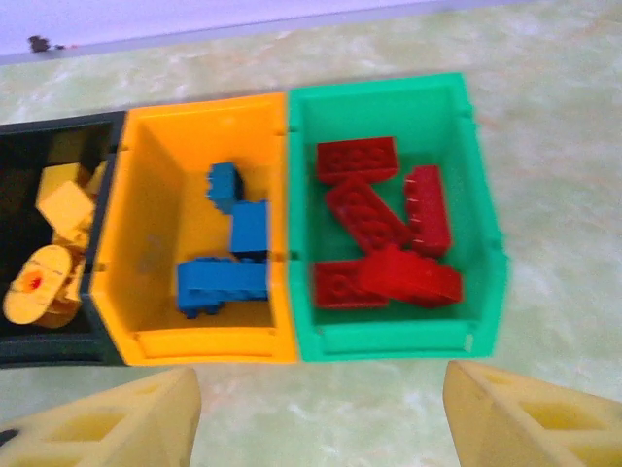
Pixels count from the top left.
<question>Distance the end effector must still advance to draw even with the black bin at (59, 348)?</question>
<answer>135 millimeters.</answer>
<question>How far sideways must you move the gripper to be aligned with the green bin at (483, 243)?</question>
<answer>Right 94 millimeters.</answer>
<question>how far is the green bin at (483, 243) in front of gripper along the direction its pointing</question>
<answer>122 millimeters.</answer>
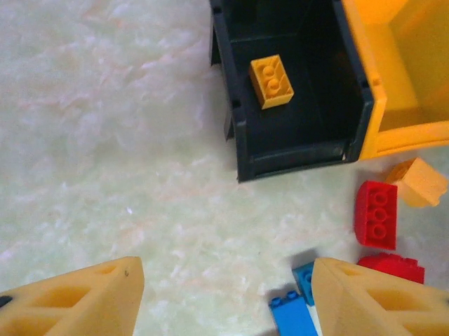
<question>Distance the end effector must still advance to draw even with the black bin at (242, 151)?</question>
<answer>143 millimeters.</answer>
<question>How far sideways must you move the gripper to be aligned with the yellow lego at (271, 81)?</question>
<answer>Right 44 millimeters.</answer>
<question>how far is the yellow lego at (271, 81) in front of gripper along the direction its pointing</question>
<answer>227 millimeters.</answer>
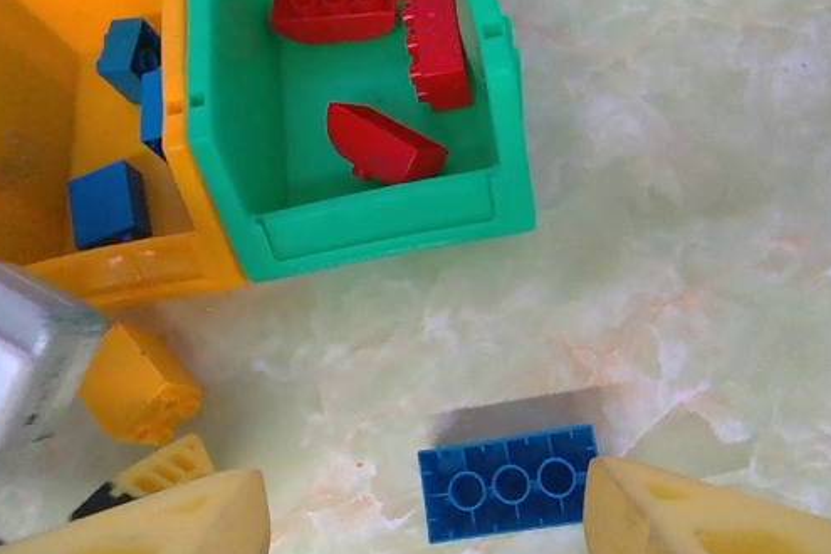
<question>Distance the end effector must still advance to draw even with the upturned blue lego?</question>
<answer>108 millimeters.</answer>
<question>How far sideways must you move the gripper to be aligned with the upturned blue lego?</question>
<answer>Right 33 millimeters.</answer>
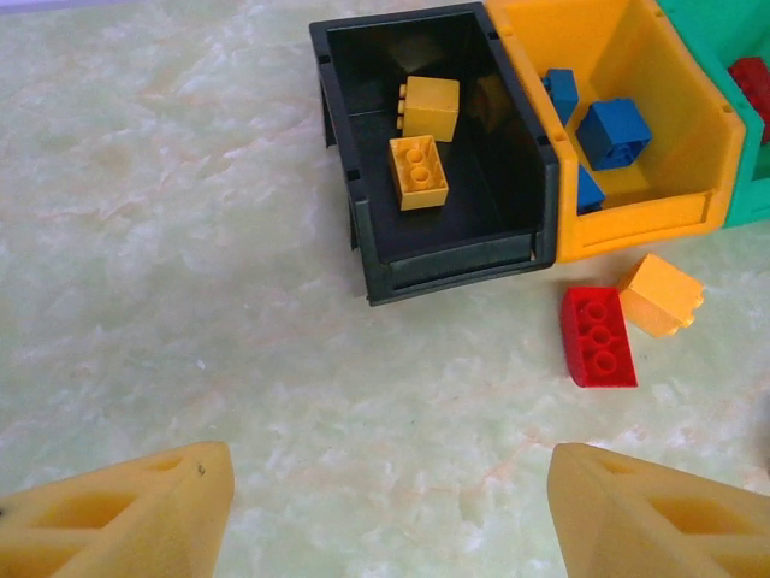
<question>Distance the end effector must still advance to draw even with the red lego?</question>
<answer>174 millimeters.</answer>
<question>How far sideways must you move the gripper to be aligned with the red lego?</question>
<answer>Right 128 millimeters.</answer>
